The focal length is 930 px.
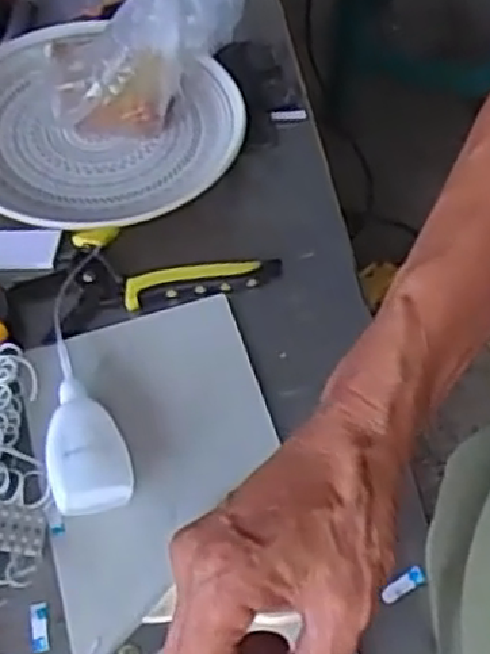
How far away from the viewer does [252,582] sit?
32.8cm

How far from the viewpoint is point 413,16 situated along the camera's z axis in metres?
1.905

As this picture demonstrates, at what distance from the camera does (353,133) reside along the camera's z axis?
1504 millimetres

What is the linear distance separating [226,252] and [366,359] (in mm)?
259

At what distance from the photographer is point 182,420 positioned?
55.3 cm

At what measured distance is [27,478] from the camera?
1.709 ft

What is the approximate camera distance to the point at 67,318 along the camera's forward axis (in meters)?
0.602

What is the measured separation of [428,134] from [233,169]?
38.38 inches

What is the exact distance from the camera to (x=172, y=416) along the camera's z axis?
553mm

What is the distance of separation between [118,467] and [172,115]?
0.907 feet

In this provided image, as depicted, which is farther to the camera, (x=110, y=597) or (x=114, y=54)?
(x=114, y=54)

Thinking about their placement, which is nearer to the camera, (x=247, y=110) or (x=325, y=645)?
(x=325, y=645)

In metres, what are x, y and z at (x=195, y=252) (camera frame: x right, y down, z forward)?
(-0.032, -0.049, 0.613)

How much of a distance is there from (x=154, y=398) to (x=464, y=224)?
245 millimetres

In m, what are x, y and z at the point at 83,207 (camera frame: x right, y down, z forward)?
(-0.108, -0.080, 0.624)

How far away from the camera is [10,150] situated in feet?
2.136

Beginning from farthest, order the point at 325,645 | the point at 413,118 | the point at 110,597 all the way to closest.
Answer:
the point at 413,118 → the point at 110,597 → the point at 325,645

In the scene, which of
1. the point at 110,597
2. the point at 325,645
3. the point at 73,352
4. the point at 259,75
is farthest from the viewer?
the point at 259,75

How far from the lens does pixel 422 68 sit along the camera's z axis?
1520 mm

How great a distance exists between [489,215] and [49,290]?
332 millimetres

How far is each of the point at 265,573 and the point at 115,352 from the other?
0.900ft

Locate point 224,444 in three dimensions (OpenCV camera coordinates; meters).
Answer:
(-0.012, 0.069, 0.551)

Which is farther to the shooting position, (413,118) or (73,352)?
(413,118)
